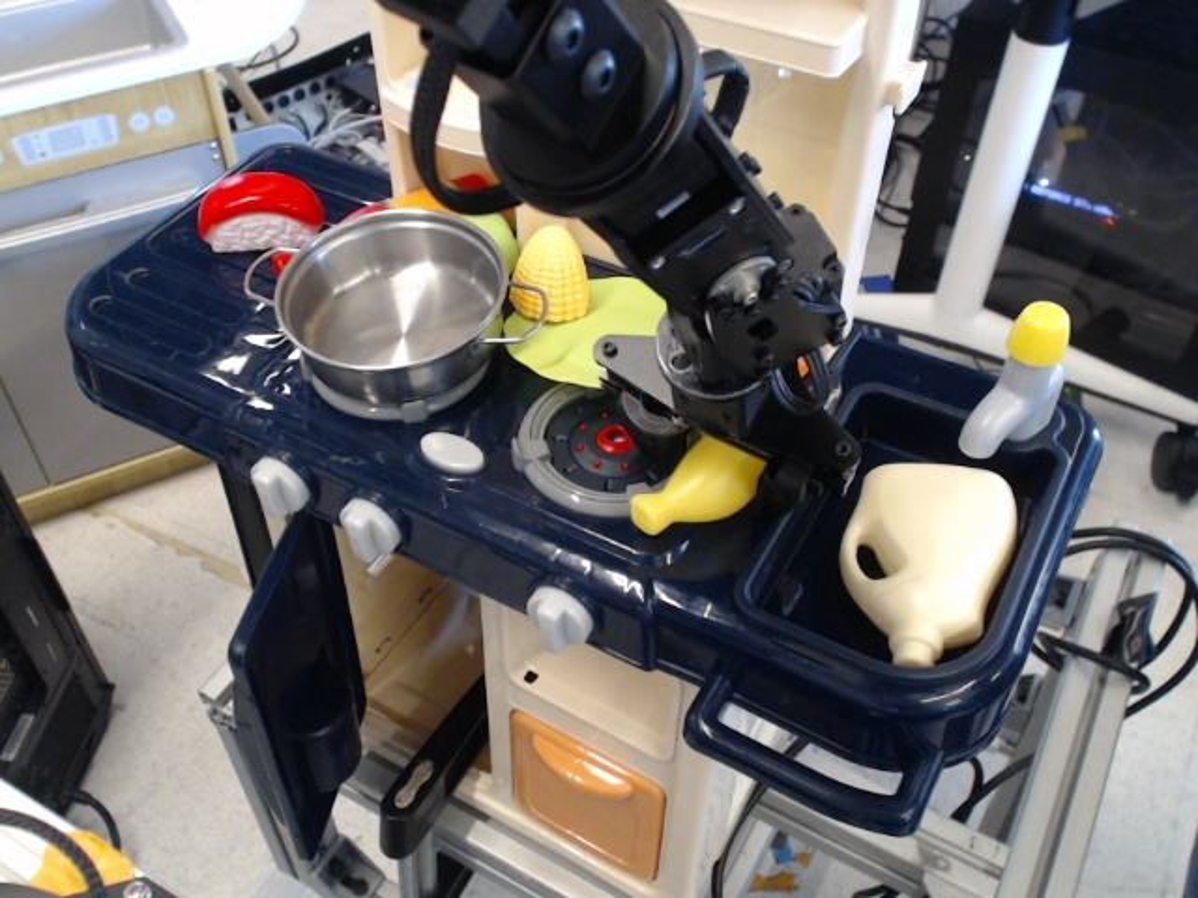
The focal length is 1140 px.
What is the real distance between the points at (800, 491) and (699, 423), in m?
0.04
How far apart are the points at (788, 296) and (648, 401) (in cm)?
12.3
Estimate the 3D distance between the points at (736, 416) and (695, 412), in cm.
2.1
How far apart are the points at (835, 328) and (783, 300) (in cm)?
3.9
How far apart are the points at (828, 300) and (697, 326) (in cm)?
3.9
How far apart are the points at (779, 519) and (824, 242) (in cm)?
13.5
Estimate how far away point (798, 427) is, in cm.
39.6
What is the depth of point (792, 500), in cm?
41.0
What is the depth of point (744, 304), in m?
0.30
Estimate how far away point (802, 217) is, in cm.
33.7
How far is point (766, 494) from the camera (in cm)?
41.8
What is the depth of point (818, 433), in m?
0.40
